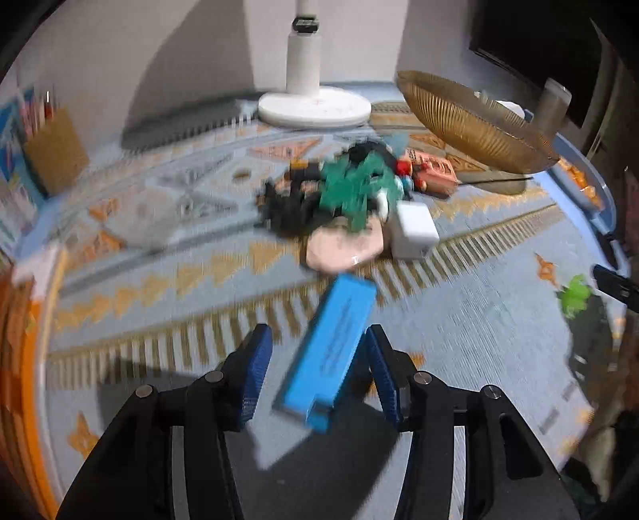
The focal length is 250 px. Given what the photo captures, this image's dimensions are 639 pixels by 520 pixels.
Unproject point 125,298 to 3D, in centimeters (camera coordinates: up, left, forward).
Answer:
(-2.1, 13.1, 13.0)

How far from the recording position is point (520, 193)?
0.232 meters

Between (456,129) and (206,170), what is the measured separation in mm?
264

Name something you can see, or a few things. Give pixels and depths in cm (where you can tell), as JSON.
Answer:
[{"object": "white cube", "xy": [415, 229], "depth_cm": 13.9}, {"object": "brown pencil holder", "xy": [55, 147]}, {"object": "blue rectangular block", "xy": [331, 348], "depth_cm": 11.1}]

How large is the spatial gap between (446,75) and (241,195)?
1.779ft

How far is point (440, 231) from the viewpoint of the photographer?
6.91 inches

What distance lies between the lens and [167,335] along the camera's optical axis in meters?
0.120

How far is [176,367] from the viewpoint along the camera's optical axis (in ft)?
0.363

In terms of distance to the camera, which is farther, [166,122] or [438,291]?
[166,122]

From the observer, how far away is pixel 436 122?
22.2 centimetres

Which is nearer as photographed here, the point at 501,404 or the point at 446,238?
the point at 501,404

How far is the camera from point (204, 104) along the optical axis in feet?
0.995

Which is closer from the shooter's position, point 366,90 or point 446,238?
point 446,238

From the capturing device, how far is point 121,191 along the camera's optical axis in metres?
0.194

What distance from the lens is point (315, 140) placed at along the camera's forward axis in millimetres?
243

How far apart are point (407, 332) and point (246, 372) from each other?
9.1 cm

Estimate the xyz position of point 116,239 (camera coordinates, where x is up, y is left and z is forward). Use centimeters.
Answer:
(2.4, 17.1, 15.7)

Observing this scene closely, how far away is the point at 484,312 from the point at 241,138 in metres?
0.288
